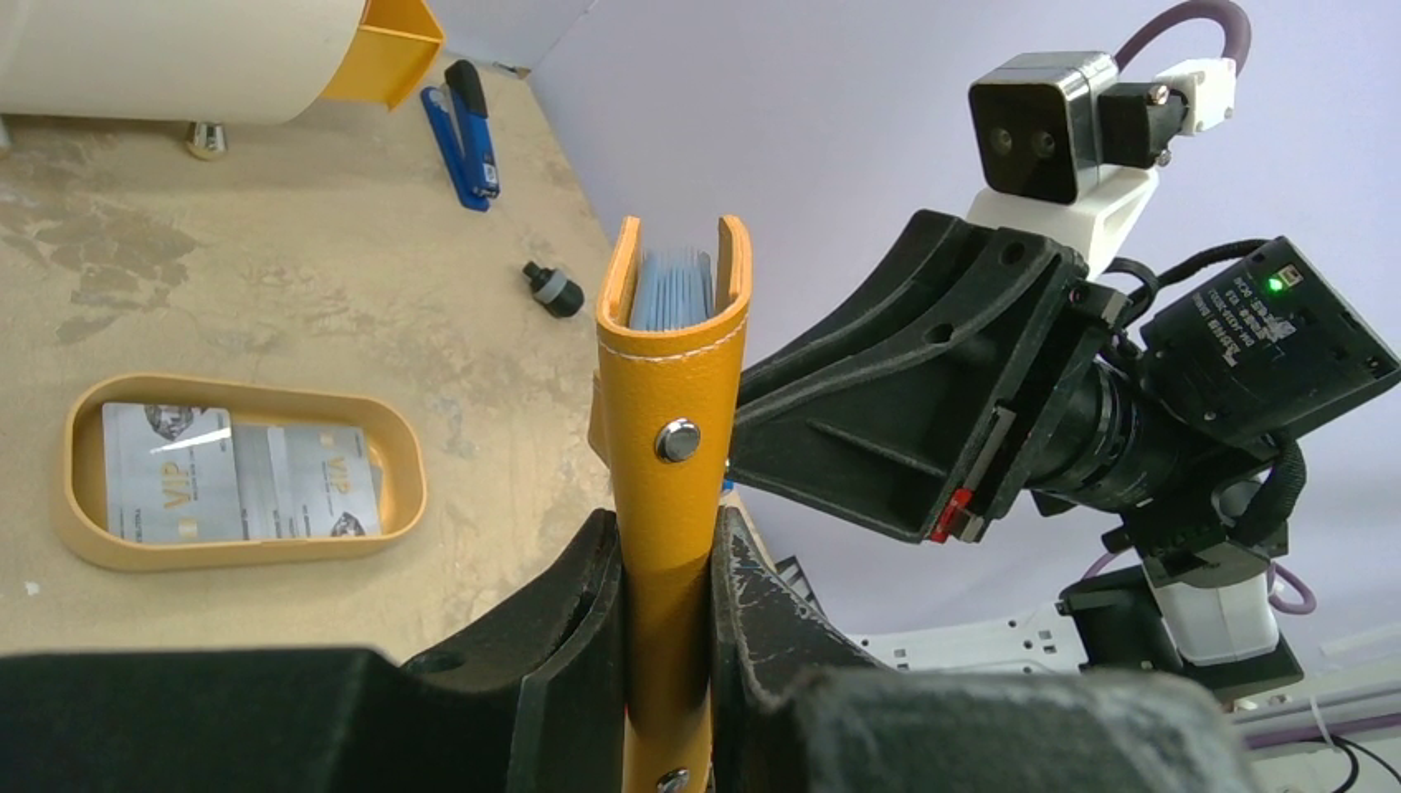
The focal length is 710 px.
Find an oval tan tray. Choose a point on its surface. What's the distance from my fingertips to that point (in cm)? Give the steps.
Where the fingertips would meet: pixel (673, 523), depth: about 14.8 cm
Oval tan tray: pixel (265, 405), depth: about 44.6 cm
Forward = object depth - fingertip depth = 44.6 - 14.8 = 29.8 cm
Right of the fingertips: about -27.5 cm
Down from the fingertips: about -2.4 cm
Distance = sqrt(forward^2 + right^2 + down^2) = sqrt(29.8^2 + (-27.5)^2 + (-2.4)^2) = 40.6 cm
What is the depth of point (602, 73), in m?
0.899
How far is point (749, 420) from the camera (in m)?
0.202
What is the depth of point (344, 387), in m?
0.521
